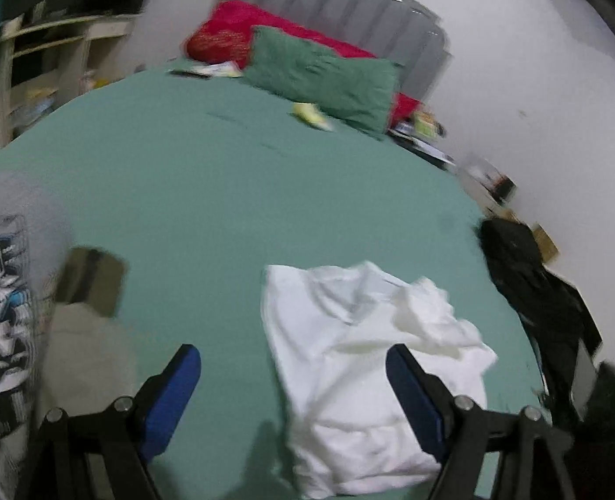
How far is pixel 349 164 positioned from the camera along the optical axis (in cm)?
63.9

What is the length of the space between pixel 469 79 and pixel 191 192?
2235 millimetres

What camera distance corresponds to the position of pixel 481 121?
175.8cm

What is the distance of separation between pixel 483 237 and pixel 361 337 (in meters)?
0.73

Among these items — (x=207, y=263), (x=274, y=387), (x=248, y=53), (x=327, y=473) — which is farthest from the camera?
(x=248, y=53)

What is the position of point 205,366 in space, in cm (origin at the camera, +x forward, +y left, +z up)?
(19.1, 8.2, -9.3)

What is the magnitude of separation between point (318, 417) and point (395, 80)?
3.995ft

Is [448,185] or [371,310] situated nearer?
[371,310]

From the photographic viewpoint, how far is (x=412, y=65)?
1422 mm

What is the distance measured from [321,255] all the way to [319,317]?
0.344ft

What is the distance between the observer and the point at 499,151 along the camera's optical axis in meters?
1.95

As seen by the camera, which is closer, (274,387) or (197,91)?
(274,387)

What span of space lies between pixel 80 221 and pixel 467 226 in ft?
3.19

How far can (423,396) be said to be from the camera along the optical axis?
7.6 cm

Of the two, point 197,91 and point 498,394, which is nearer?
point 498,394

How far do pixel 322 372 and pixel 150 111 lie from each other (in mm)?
600

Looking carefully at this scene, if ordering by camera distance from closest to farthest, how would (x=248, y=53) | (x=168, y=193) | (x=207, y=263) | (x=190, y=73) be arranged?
(x=207, y=263)
(x=168, y=193)
(x=190, y=73)
(x=248, y=53)

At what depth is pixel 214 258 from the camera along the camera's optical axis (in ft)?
0.89

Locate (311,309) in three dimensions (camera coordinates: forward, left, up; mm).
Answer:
(263, -4, -59)

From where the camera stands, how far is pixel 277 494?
13.7cm

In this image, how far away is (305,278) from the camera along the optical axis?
0.28 m

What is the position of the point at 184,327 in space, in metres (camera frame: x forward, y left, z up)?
(0.206, 0.105, -0.065)

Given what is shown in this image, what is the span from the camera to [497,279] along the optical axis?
588 mm
